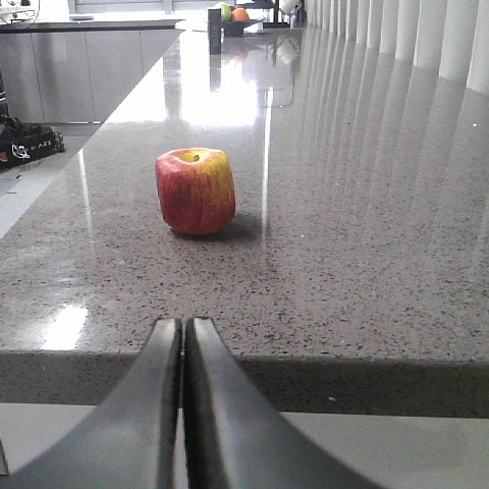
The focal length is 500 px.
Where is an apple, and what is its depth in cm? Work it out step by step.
Pixel: (196, 192)
Edges: (191, 147), (201, 235)
Apparent span = √((201 − 191)² + (235 − 147)²) = 89 px
Physical span ≈ 7.6 cm
Distance = focal length × physical span ÷ apparent span = 500 × 7.6 ÷ 89 = 42.7 cm
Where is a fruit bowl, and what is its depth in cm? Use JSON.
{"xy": [231, 15], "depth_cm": 223.5}
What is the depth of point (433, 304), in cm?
31.5
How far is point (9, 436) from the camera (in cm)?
32.1
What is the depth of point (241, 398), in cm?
8.4
